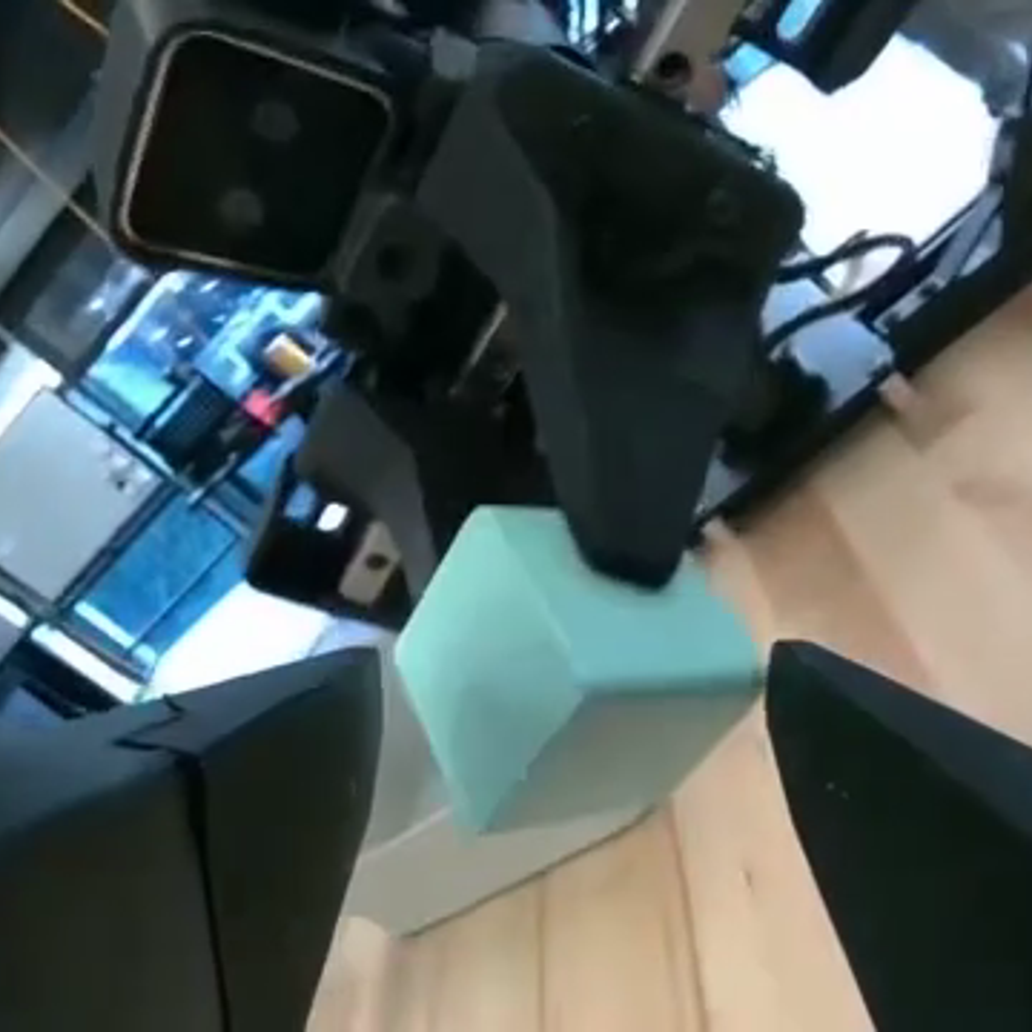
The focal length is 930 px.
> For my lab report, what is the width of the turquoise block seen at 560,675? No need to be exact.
4 centimeters
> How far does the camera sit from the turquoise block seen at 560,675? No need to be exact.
10 centimeters
